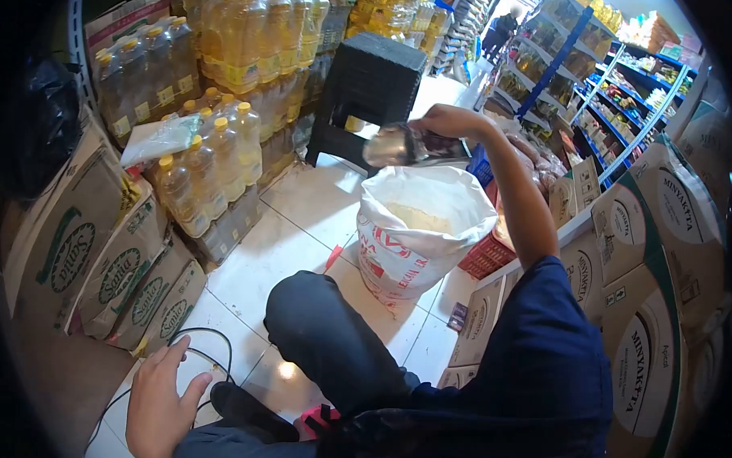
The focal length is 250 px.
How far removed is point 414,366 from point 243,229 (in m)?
0.754

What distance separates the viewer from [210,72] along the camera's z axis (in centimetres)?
45.1

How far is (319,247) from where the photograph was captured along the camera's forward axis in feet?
2.942

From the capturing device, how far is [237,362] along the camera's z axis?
0.608 metres

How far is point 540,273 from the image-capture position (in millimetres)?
273

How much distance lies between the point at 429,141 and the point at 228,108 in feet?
1.495

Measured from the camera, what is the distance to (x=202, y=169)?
0.426m

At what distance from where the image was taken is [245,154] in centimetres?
54.7

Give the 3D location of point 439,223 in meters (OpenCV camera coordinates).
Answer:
(0.258, -0.021, 0.840)

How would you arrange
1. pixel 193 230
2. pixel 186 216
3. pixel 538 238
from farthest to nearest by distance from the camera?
1. pixel 193 230
2. pixel 186 216
3. pixel 538 238

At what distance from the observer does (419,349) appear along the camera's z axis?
78.4cm

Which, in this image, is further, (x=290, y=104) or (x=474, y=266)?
(x=474, y=266)

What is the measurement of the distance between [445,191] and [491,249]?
12.39 inches

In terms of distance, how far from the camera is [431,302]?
0.893 meters

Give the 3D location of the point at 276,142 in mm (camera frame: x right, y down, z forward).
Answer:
(-335, -323, 840)

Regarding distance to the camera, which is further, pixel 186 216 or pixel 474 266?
pixel 474 266

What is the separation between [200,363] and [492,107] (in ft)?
6.940

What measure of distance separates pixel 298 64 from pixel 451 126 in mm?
508

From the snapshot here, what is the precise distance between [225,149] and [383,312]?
0.686 meters

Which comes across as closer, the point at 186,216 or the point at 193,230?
the point at 186,216

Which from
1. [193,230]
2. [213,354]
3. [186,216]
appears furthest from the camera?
[213,354]

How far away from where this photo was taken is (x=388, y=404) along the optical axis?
1.137ft

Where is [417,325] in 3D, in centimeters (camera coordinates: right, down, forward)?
(18.5, 34.7, 83.4)
